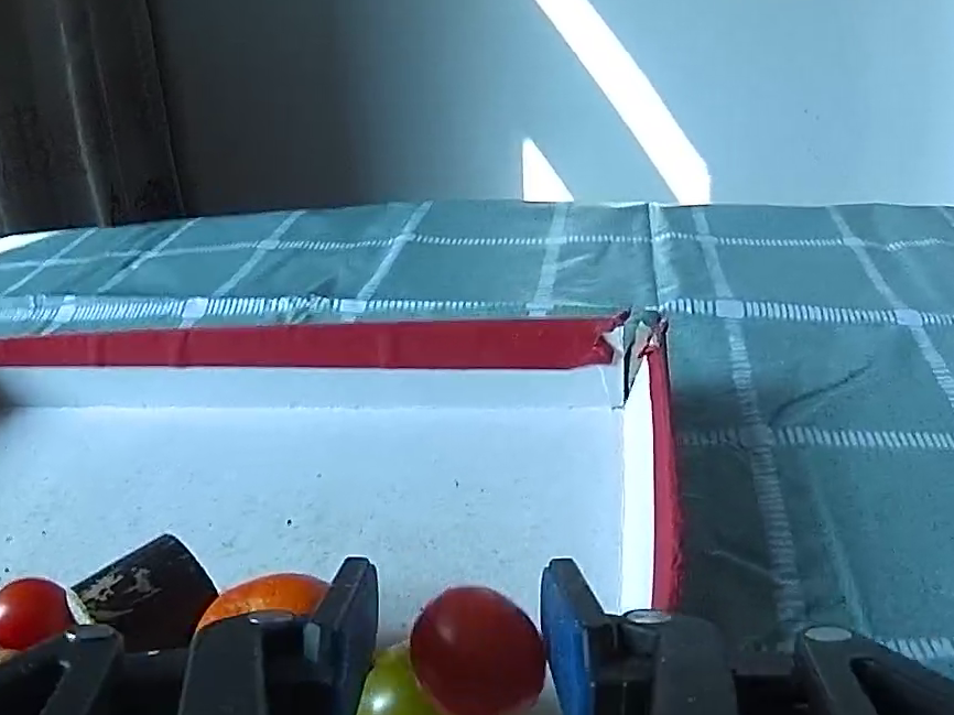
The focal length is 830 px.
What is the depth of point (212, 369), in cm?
32.3
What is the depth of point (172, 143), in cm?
126.3
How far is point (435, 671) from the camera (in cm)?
13.3
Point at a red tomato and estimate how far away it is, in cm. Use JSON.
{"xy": [477, 648], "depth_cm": 13.2}
